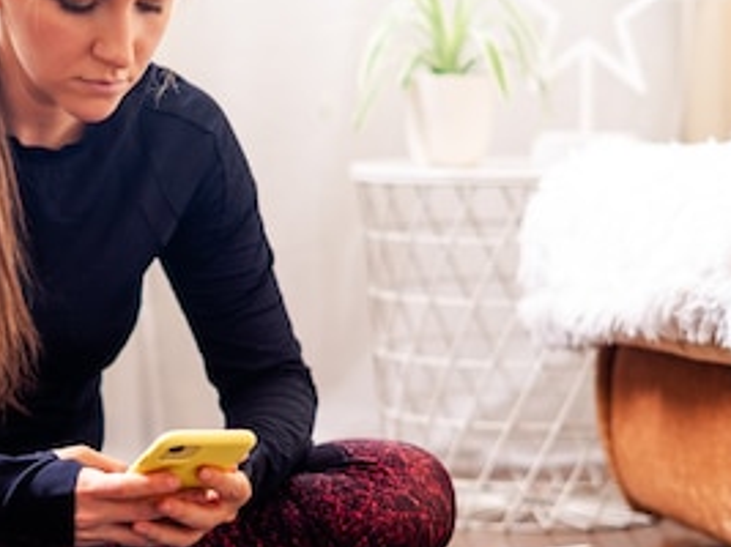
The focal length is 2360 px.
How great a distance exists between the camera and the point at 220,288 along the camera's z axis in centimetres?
211

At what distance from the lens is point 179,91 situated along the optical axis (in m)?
2.11

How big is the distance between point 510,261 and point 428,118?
42 cm

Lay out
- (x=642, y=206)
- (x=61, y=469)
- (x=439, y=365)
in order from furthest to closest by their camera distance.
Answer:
(x=439, y=365)
(x=642, y=206)
(x=61, y=469)

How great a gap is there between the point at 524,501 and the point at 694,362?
1.66ft

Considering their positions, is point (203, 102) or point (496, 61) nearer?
point (203, 102)

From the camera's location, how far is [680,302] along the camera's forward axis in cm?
239

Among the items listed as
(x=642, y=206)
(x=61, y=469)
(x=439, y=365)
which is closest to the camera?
(x=61, y=469)

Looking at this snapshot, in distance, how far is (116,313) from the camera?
2.07 meters

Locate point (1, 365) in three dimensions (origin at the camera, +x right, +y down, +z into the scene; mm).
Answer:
(-307, 77, 1982)

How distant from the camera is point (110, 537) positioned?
181 centimetres

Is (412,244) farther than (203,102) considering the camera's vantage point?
Yes

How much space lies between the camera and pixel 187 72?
3278 millimetres

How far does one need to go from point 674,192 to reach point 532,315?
31 cm

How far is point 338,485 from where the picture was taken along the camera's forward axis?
2.05 m

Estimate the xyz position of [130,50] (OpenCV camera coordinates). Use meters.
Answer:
(-0.19, -0.18, 1.87)

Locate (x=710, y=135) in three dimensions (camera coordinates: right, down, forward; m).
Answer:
(0.49, -0.20, 3.46)

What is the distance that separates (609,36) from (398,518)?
152cm

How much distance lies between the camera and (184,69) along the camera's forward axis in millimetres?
3276

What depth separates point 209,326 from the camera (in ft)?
6.97

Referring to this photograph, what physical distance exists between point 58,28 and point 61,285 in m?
0.26

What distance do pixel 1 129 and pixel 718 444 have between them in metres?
0.88

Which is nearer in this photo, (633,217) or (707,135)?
(633,217)
